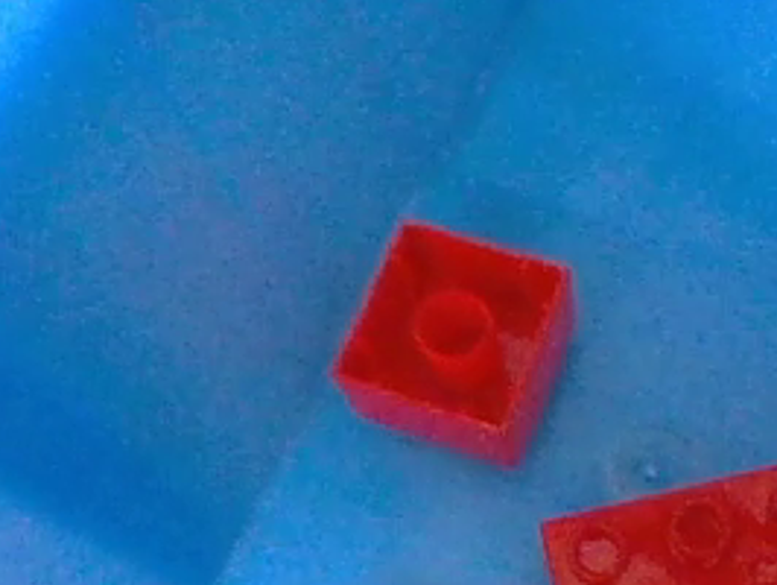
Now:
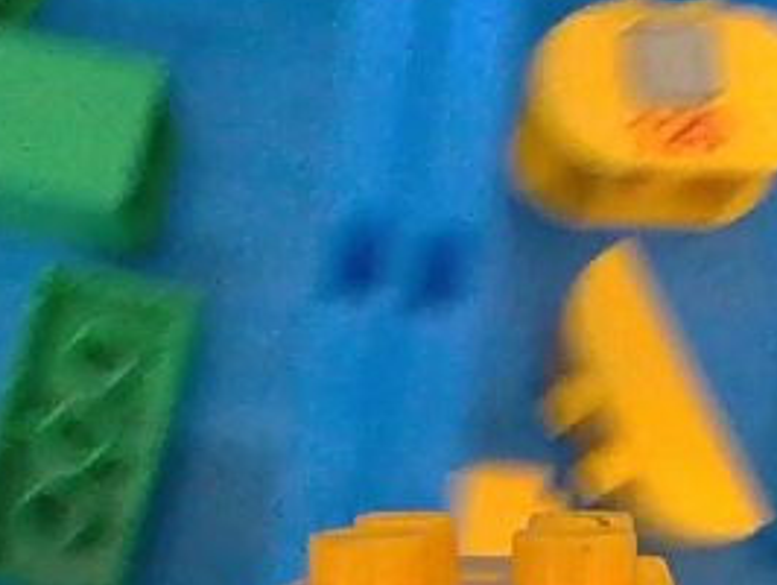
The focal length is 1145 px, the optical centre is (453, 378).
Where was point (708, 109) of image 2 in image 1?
out of view
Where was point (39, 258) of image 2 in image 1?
out of view
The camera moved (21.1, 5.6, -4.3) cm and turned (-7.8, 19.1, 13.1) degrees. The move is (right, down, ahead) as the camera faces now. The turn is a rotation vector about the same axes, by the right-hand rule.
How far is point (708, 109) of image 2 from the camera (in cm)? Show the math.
In image 1: out of view, so can't triangulate
Depth by eye ≈ 24.3 cm
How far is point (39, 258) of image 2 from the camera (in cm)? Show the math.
In image 1: out of view, so can't triangulate
Depth by eye ≈ 25.2 cm
